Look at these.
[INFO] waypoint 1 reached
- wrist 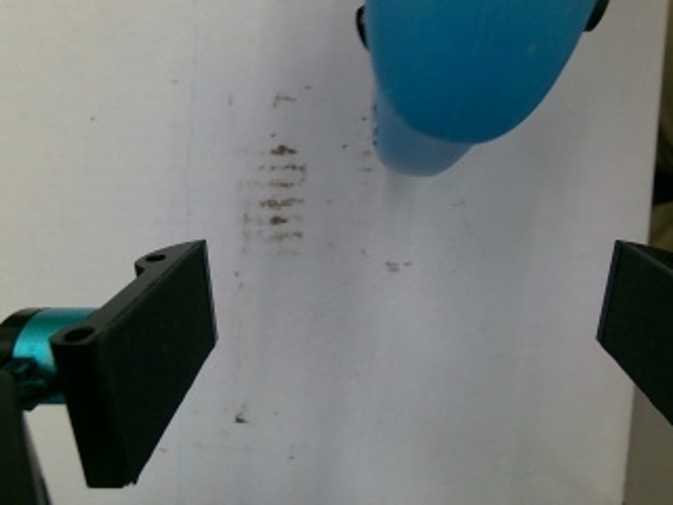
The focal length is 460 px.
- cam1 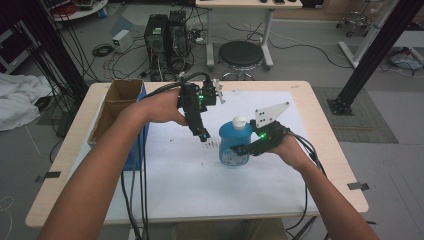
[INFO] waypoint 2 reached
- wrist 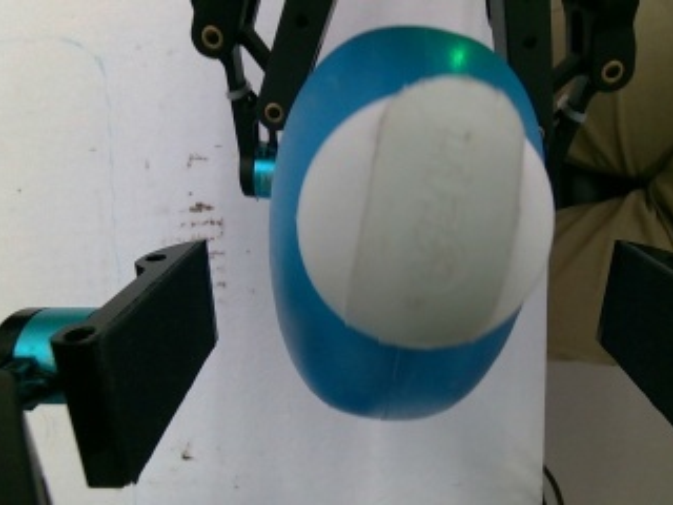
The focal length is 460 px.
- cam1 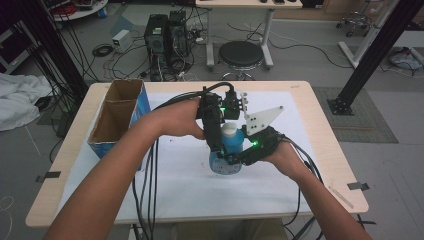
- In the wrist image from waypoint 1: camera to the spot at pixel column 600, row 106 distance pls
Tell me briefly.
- Estimated at 28.1 centimeters.
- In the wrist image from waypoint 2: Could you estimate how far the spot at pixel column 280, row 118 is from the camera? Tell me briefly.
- It's roughly 12.4 centimeters from the lens.
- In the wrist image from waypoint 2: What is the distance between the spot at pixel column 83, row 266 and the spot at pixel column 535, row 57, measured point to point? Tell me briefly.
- Best guess: 32.5 centimeters.
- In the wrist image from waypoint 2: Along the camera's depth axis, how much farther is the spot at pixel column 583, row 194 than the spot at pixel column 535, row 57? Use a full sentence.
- The spot at pixel column 583, row 194 sits 39.8 centimeters further back.
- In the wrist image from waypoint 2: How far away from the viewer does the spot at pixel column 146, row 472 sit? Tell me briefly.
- Estimated at 34.3 centimeters.
